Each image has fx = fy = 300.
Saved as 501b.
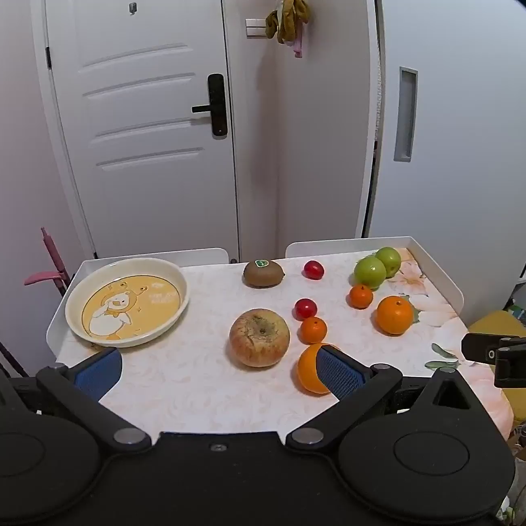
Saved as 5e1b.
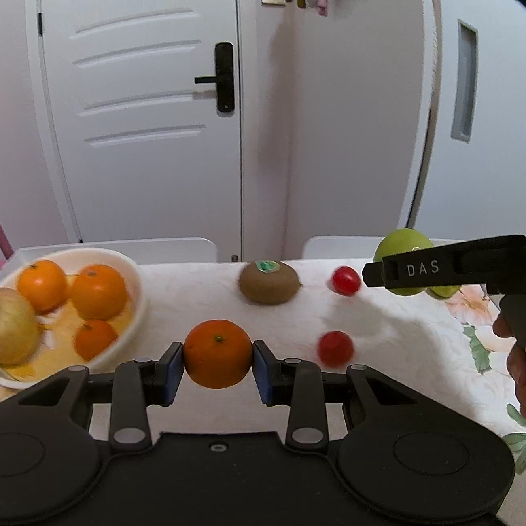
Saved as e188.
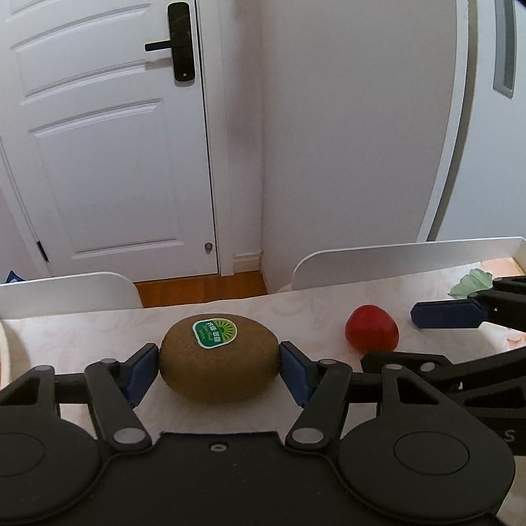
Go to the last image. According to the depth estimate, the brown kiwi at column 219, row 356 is five inches from the camera.
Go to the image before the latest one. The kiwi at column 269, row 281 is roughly two inches across.
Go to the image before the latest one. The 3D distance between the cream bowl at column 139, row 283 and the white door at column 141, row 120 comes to thirty-seven inches.
